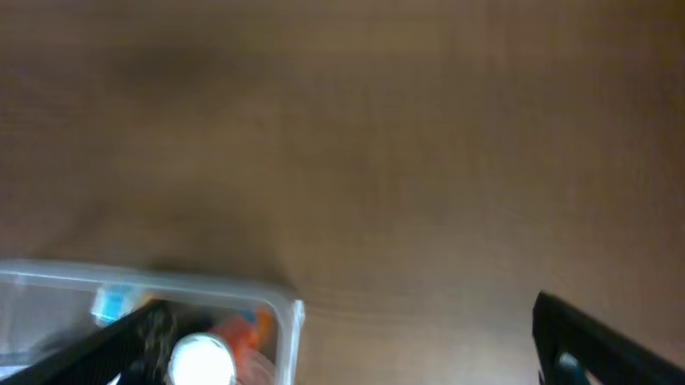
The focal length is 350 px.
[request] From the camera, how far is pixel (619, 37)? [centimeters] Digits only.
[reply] 35.8
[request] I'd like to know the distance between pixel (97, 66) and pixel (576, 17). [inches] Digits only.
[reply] 20.4
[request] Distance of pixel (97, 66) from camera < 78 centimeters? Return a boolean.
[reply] True
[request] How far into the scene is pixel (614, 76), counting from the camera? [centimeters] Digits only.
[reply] 35.3
